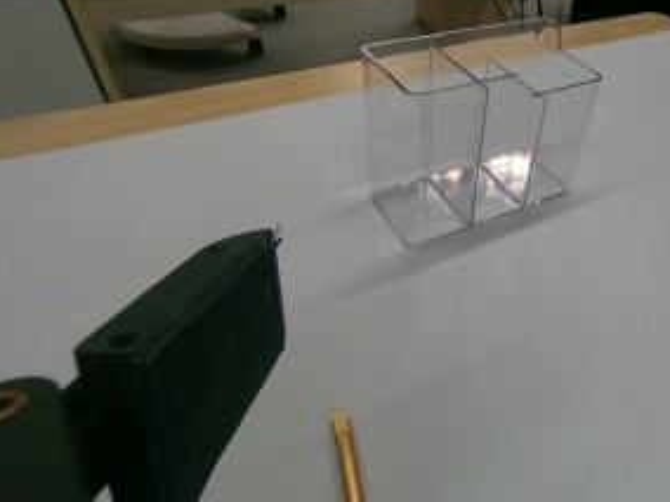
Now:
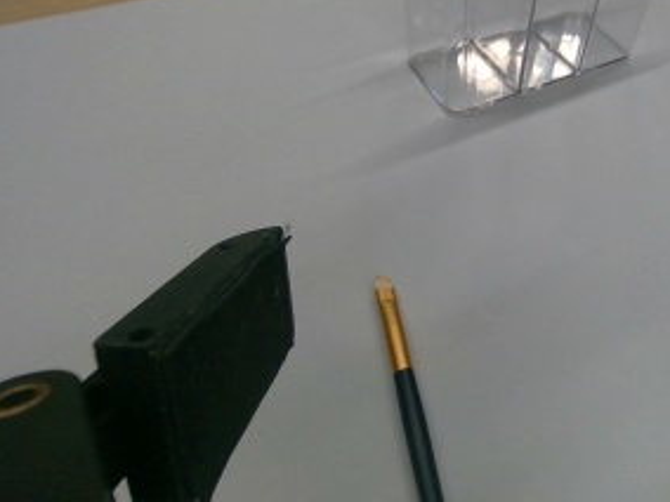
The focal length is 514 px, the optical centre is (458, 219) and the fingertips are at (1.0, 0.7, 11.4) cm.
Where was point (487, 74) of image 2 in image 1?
[442, 208]
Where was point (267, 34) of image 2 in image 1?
[242, 169]
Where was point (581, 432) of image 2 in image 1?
out of view
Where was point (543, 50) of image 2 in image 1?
[492, 185]
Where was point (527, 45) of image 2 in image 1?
[477, 181]
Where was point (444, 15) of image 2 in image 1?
[403, 153]
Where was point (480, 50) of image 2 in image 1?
[435, 185]
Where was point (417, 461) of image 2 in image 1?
out of view
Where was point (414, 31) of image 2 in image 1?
[375, 168]
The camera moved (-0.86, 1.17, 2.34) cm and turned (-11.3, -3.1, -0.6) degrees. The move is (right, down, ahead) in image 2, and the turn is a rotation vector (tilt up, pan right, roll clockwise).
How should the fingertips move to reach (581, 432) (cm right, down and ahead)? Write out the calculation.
In image 1: out of view, so can't triangulate
Depth by eye: about 17.7 cm
Right of the camera = (x - centre x) * depth / focal length = (581 - 458) * 17.7 / 514 = 4.2 cm
Down from the camera = (y - centre y) * depth / focal length = (432 - 219) * 17.7 / 514 = 7.3 cm
Offset = (right, down, depth) - fingertips = (4.2, 7.3, 17.7) - (1.0, 0.7, 11.4) = (3.2, 6.6, 6.3) cm
Between the fingers? no
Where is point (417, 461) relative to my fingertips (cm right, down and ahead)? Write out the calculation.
In image 1: out of view, so can't triangulate
Depth by eye: about 16.7 cm
Right of the camera = (x - centre x) * depth / focal length = (417 - 458) * 16.7 / 514 = -1.3 cm
Down from the camera = (y - centre y) * depth / focal length = (461 - 219) * 16.7 / 514 = 7.9 cm
Offset = (right, down, depth) - fingertips = (-1.3, 7.9, 16.7) - (1.0, 0.7, 11.4) = (-2.3, 7.2, 5.3) cm
Between the fingers? no
